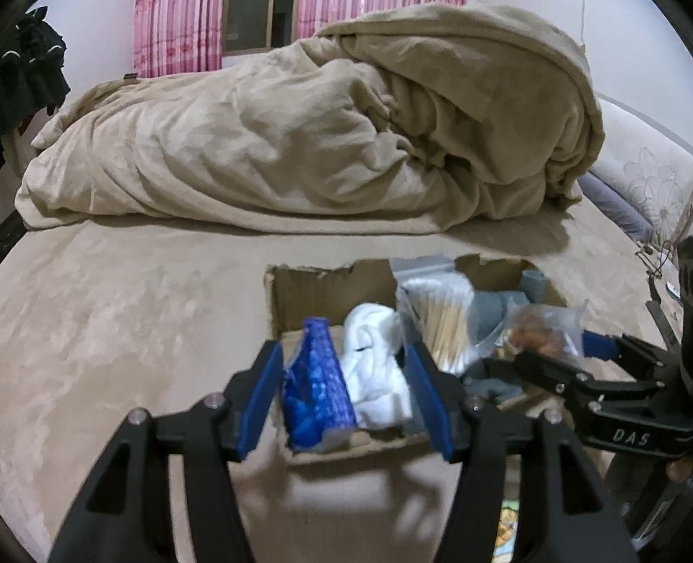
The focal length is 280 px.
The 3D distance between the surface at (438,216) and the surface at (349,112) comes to 19.2 centimetres.
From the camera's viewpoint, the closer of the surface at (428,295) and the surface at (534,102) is the surface at (428,295).
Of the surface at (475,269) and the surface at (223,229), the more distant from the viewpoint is the surface at (223,229).
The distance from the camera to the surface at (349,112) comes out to 27.4 centimetres.
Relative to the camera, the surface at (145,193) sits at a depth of 29.5 centimetres.
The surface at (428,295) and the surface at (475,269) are 9.0 centimetres apart.
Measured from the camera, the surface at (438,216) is 37.7 centimetres away.
